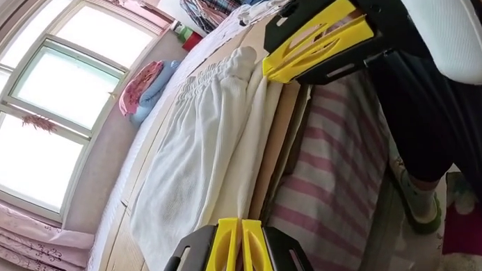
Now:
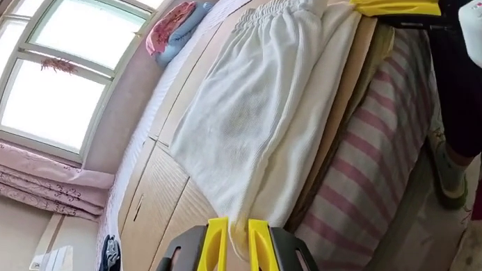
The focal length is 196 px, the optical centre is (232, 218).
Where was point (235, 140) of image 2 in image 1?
[171, 226]
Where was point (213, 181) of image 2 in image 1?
[159, 263]
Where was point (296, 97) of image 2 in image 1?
[218, 181]
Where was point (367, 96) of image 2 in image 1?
[297, 162]
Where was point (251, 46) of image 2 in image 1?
[189, 120]
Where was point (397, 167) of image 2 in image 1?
[346, 222]
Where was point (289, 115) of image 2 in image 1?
[212, 200]
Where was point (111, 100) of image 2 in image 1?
[89, 160]
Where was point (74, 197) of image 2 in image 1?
[55, 257]
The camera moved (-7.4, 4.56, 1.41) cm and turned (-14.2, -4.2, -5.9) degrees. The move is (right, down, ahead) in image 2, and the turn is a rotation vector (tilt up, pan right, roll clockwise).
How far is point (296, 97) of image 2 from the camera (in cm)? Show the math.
Same point in image 1: (218, 181)
Lens distortion: too large to triangulate
Estimated depth ≈ 21.3 cm
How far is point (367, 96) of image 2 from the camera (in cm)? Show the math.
Same point in image 1: (297, 162)
Lens distortion: too large to triangulate
Estimated depth ≈ 20.8 cm
